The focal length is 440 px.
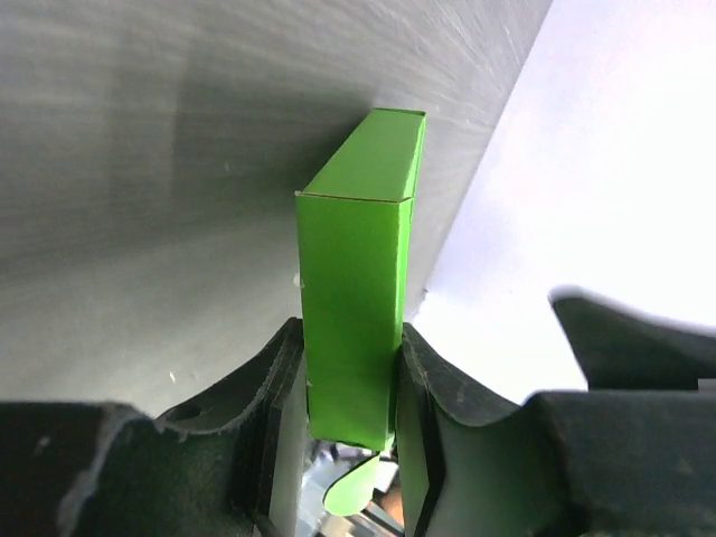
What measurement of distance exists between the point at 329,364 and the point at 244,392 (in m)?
0.044

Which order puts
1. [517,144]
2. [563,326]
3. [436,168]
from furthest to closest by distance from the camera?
[517,144]
[436,168]
[563,326]

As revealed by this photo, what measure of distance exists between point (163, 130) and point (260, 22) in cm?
4.0

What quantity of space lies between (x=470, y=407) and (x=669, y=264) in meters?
0.719

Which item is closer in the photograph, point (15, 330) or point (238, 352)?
point (15, 330)

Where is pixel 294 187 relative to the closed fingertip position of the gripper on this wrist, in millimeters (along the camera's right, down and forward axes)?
(-22, -51, 26)

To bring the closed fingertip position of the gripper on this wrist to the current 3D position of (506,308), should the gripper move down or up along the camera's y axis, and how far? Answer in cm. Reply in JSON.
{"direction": "down", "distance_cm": 4.6}

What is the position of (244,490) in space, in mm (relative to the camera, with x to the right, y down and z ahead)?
(-19, 36, 71)

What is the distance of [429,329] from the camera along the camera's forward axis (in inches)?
32.32

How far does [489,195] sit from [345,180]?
2.102 ft

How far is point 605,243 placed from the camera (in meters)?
0.665

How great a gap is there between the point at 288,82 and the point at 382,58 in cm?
7.2

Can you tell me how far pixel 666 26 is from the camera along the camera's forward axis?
1.887 feet

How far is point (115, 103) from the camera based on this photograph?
0.090 metres

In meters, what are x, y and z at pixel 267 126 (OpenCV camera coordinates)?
(-0.029, -0.046, 0.141)

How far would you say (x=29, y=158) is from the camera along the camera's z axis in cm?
7.9

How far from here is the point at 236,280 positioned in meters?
0.166

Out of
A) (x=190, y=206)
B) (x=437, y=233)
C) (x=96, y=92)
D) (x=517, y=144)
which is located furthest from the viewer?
(x=517, y=144)

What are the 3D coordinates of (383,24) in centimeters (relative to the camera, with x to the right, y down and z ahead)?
(1.0, -10.2, 18.0)

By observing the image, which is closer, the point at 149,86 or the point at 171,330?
the point at 149,86

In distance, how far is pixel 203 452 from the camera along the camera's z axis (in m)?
0.053

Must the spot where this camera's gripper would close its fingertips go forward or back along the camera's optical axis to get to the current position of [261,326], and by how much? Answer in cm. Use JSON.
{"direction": "forward", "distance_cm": 5.6}

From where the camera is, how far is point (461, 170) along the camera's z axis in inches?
21.47

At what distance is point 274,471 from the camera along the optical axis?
0.092 m

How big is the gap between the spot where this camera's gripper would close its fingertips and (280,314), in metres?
0.079

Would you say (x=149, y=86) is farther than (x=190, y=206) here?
No

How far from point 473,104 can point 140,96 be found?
0.387 m
